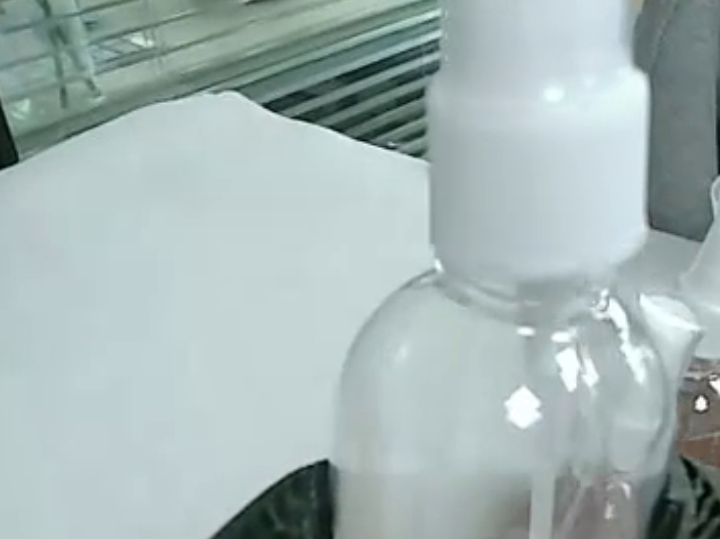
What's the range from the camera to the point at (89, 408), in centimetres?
44.0
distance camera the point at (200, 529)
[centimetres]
36.7
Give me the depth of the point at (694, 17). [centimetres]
53.0
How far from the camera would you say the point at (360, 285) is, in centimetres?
51.1
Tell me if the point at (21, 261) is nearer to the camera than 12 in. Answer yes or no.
no
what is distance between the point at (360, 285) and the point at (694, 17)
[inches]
9.8
